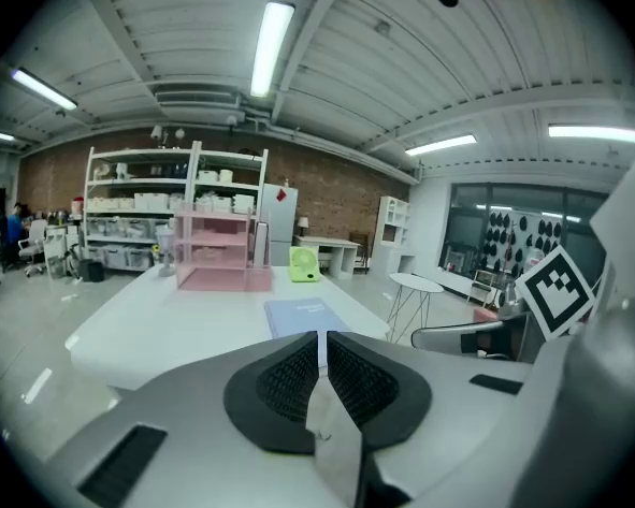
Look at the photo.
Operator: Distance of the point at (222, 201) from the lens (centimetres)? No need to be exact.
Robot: 205 cm
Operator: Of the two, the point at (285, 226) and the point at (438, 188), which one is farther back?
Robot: the point at (438, 188)
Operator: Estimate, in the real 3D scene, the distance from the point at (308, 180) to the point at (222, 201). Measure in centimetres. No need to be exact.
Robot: 169 cm
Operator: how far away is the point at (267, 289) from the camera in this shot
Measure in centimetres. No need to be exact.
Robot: 55 cm
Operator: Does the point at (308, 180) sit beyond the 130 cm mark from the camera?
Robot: yep
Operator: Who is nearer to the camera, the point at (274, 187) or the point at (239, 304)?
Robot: the point at (239, 304)
